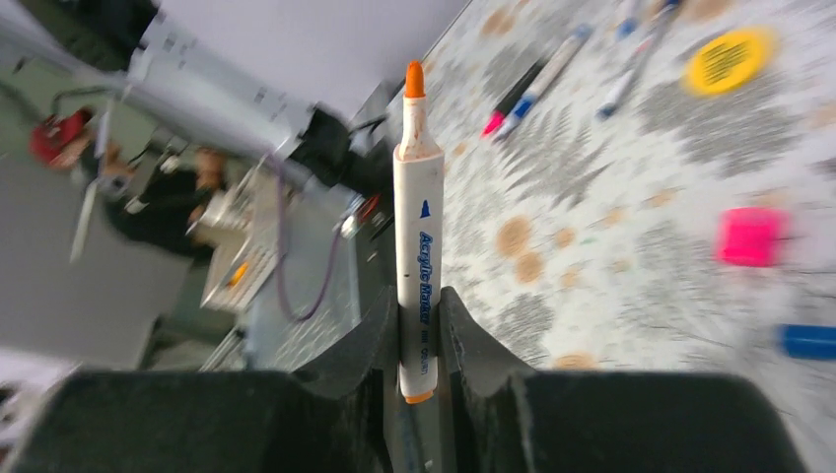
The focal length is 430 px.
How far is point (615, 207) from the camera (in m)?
0.325
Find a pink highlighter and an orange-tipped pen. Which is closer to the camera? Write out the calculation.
Pink highlighter: at (753, 226), depth ≈ 23.6 cm
Orange-tipped pen: at (413, 93), depth ≈ 9.2 cm
Comparison: 9.2 < 23.6
Closer: orange-tipped pen
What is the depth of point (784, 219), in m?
0.237
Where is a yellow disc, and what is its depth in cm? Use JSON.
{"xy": [732, 58], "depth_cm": 29.3}
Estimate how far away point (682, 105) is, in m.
0.315
